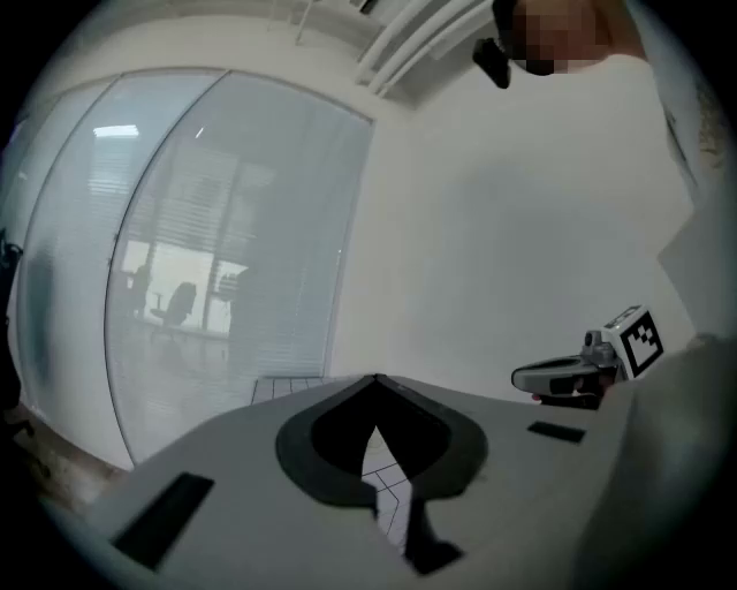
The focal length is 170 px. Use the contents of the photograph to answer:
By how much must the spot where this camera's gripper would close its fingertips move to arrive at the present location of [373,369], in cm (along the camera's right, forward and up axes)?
(1.1, 76.2, -35.2)

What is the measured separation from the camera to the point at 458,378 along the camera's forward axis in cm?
52.5

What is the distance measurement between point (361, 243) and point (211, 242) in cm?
66.0

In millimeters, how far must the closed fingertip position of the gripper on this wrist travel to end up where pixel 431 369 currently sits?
619

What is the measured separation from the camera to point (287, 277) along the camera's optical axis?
0.690 meters

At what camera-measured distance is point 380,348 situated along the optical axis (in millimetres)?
894

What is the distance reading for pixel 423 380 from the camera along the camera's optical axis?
64.6 centimetres

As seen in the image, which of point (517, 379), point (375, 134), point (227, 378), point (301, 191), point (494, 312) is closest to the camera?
point (517, 379)

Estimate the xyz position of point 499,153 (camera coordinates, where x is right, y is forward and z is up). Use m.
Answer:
(0.532, 0.501, 0.573)

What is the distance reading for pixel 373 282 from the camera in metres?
0.880

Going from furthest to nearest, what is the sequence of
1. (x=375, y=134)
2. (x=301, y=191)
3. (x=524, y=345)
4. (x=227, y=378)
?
(x=375, y=134)
(x=301, y=191)
(x=227, y=378)
(x=524, y=345)

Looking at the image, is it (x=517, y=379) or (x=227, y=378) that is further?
(x=227, y=378)

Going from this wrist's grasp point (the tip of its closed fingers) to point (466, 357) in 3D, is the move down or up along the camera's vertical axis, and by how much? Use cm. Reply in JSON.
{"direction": "down", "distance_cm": 16.7}

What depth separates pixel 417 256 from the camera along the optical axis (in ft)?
2.644

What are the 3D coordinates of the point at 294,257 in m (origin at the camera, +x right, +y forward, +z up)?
(-0.325, 0.703, 0.151)

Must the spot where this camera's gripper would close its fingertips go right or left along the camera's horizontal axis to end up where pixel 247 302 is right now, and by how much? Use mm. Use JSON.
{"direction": "left", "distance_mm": 497}

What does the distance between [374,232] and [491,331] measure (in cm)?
70.1

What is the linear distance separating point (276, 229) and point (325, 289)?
0.336 meters

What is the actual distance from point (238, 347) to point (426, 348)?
761 millimetres

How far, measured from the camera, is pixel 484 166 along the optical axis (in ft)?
1.831

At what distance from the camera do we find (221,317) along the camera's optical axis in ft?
1.813

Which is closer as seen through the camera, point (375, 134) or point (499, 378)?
point (499, 378)

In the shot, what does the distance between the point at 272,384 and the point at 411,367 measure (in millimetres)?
582

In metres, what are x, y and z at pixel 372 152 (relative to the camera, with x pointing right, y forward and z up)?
(0.014, 0.888, 0.851)

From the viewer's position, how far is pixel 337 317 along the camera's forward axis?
784 millimetres

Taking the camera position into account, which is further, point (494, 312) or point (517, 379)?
point (494, 312)

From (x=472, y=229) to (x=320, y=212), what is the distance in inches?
25.97
